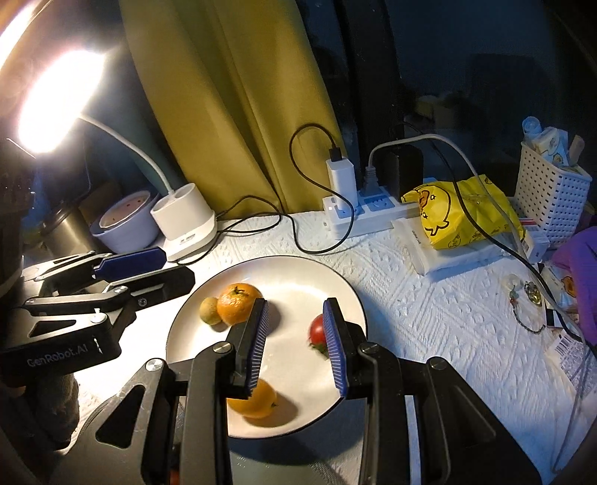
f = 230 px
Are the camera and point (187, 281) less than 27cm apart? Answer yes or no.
yes
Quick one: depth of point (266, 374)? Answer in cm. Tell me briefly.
Depth: 17cm.
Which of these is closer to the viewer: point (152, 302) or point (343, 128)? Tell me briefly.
Point (152, 302), by the look of it.
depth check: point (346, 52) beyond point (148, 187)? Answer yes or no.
no
